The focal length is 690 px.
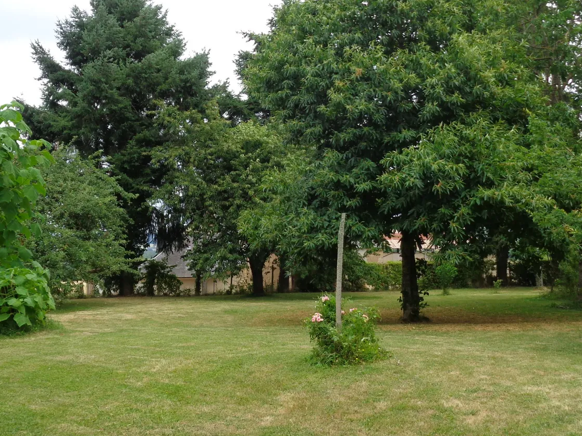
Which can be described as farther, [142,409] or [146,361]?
[146,361]

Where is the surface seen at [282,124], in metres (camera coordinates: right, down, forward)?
(-0.20, -2.22, 16.07)

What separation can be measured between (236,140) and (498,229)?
49.9 feet

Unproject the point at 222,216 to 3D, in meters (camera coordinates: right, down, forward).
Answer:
(-2.78, -0.10, 28.22)

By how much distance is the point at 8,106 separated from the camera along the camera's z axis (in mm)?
11613

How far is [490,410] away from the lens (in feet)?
21.8

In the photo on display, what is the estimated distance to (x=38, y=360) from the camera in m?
9.08

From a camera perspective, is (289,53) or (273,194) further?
(273,194)

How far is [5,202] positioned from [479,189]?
28.0 feet

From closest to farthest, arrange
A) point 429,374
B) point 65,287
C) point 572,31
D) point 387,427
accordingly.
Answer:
1. point 387,427
2. point 429,374
3. point 572,31
4. point 65,287

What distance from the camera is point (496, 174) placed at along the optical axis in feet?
44.3

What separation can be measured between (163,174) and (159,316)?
542 inches

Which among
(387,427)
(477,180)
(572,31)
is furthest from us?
(572,31)

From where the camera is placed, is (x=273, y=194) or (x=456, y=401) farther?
(x=273, y=194)

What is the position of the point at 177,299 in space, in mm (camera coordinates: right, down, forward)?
(-4782, 3407, 29312)

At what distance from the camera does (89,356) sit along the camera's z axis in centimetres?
958

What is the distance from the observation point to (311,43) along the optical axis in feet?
49.0

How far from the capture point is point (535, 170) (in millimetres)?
14012

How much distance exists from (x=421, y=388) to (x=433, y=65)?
322 inches

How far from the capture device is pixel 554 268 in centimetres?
2708

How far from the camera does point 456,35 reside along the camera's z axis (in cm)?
1440

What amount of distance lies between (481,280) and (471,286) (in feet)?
2.35

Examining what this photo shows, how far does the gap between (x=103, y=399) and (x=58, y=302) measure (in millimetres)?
16950
